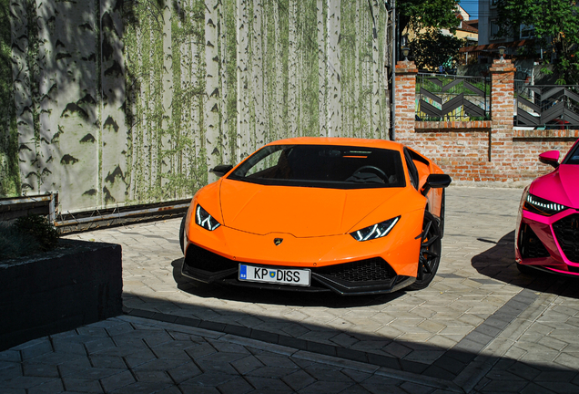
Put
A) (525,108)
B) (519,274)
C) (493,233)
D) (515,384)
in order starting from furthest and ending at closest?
(525,108) → (493,233) → (519,274) → (515,384)

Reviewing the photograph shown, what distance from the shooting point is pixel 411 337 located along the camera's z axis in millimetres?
4211

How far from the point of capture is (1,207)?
21.2 ft

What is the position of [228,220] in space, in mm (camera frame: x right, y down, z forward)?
(-501, 189, 4957)

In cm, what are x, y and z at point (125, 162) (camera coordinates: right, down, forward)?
(-221, -46, 817)

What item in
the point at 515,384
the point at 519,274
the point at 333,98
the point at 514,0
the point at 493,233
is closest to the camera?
the point at 515,384

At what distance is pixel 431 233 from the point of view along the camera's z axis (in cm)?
577

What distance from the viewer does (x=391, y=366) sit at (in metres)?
3.66

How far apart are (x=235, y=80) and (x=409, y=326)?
265 inches

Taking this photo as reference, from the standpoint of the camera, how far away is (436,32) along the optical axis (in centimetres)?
6906

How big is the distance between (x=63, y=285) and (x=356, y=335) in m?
1.98

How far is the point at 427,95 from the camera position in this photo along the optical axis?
17.2 meters

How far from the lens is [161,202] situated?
902cm

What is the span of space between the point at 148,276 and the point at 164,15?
4515 millimetres

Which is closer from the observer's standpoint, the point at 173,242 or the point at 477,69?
the point at 173,242

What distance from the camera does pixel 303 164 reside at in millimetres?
6027

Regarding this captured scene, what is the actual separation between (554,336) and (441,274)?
196cm

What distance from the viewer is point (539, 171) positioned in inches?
635

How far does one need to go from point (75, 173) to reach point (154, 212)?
1.79m

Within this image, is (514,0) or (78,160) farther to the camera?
(514,0)

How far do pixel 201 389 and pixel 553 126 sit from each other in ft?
52.5

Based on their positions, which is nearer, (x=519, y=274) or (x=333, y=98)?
(x=519, y=274)

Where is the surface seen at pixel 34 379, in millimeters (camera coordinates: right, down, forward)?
(-1361, 973, 3238)
